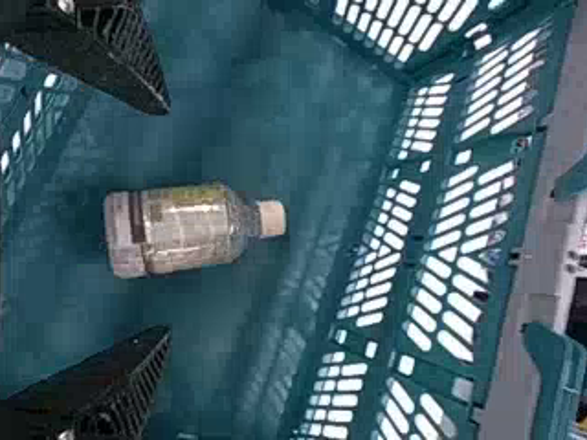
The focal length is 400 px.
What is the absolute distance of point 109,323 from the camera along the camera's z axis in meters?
0.34

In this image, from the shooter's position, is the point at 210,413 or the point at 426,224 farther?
the point at 210,413

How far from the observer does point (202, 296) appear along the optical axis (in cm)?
36.4

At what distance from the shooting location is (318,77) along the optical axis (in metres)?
0.42

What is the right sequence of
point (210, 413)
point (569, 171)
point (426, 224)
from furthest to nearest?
point (210, 413)
point (426, 224)
point (569, 171)

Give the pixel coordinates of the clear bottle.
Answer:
[189,230]

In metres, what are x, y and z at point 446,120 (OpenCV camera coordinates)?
(0.142, -0.092, 0.354)

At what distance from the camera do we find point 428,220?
0.32 metres

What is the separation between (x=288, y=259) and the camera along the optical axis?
0.40m

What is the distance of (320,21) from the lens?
0.41 m

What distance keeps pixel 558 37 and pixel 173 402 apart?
419 mm

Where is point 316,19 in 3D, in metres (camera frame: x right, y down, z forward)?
(0.025, -0.209, 0.410)

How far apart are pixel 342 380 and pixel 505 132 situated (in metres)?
0.24

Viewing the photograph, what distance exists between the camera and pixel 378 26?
0.39 m

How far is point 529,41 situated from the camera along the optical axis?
0.964ft

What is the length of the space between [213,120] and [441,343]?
0.891ft

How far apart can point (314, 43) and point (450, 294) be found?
0.29 meters

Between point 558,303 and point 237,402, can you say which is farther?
point 237,402
